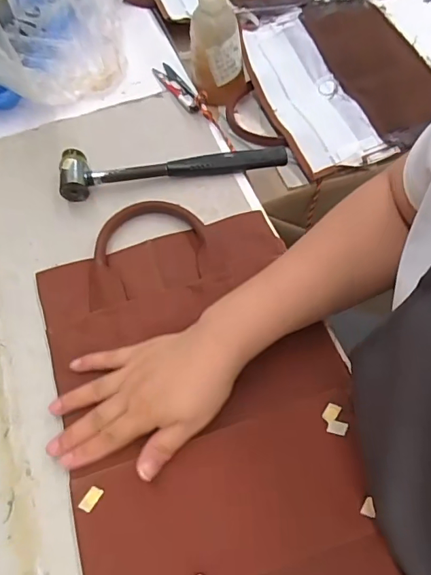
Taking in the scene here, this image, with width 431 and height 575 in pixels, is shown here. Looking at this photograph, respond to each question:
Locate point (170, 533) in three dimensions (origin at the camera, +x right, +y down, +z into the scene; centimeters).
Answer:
(-3.4, 18.7, 34.2)

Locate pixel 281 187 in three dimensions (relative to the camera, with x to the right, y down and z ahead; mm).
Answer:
(77, -112, 541)

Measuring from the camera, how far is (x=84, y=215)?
0.521 m

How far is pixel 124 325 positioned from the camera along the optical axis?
1.416 ft

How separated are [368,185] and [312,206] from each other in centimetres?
16.2

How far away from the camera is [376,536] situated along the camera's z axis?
32.2cm

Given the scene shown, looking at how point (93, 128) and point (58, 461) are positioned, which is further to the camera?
point (93, 128)

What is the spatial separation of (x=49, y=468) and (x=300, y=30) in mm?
575

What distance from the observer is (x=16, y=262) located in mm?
497

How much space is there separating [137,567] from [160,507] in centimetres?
4.4

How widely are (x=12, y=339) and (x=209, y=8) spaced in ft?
1.328

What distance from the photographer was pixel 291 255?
38.7 cm

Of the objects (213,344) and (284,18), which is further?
(284,18)

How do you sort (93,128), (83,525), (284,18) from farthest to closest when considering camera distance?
1. (284,18)
2. (93,128)
3. (83,525)

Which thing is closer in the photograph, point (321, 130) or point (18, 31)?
point (321, 130)

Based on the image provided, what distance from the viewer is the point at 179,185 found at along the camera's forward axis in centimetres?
51.7

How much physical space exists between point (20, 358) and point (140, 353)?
0.123 m

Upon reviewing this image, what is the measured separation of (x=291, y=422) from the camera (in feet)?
1.221

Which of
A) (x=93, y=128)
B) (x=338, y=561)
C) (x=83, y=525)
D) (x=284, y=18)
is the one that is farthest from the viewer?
(x=284, y=18)

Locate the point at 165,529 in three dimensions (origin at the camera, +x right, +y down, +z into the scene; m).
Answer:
(-0.038, 0.184, 0.344)

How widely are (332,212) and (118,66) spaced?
0.390m

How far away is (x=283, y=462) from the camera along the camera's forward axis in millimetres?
359

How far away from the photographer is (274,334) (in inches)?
14.82
